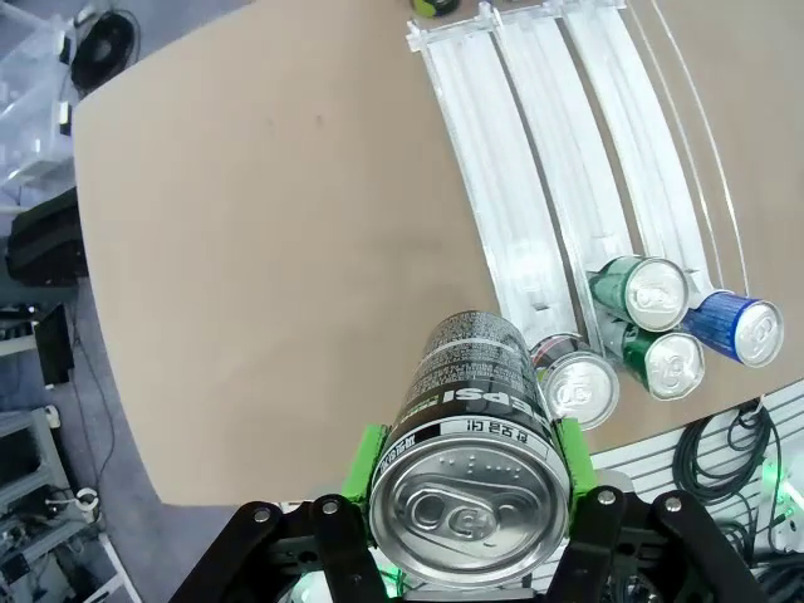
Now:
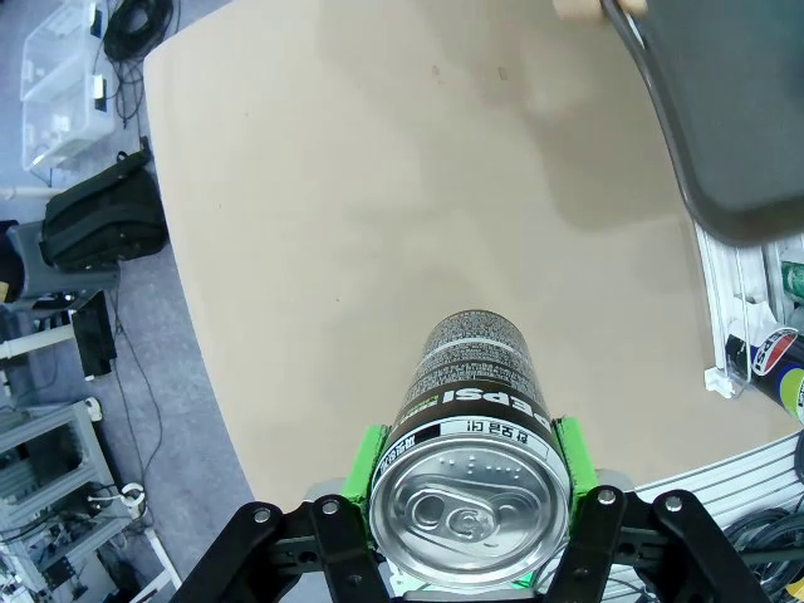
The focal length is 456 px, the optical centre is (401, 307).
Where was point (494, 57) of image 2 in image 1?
[313, 109]
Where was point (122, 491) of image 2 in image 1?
[77, 495]
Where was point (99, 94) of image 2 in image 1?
[64, 120]
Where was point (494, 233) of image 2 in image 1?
[306, 254]
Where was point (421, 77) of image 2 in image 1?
[257, 129]
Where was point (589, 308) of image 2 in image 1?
[385, 316]
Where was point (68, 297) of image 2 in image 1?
[31, 308]
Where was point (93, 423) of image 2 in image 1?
[51, 430]
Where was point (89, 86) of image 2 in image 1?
[55, 111]
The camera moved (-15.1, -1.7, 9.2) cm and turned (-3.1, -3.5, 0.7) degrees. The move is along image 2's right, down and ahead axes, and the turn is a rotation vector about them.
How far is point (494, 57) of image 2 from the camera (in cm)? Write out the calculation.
In image 1: (313, 109)
Lens distortion: too large to triangulate
Depth by eye ≈ 35.0 cm
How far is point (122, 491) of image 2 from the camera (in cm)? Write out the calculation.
In image 1: (77, 495)
Lens distortion: too large to triangulate
Depth by eye ≈ 165.8 cm
